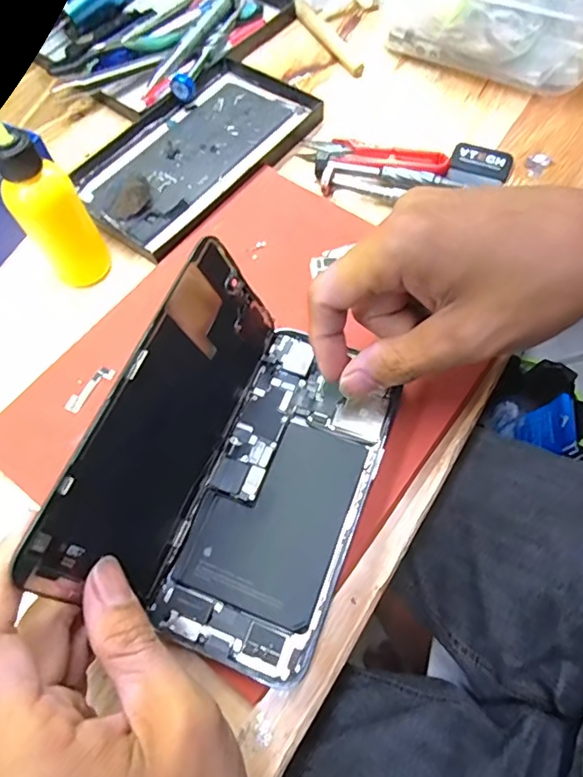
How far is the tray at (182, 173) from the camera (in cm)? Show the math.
Edges: (101, 229), (280, 81)
Physical size across the view ≈ 16.3 cm
Size in pixels = √((280 − 101)² + (229 − 81)²) = 232 px
Focal length ≈ 520 px
Depth = focal length × physical size / size in pixels = 520 × 16.3 / 232 = 36.5 cm
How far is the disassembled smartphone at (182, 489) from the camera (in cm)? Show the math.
Edges: (215, 238), (72, 603)
Physical size across the view ≈ 16.7 cm
Size in pixels = √((215 − 72)² + (603 − 238)²) = 392 px
Depth = focal length × physical size / size in pixels = 520 × 16.7 / 392 = 22.2 cm
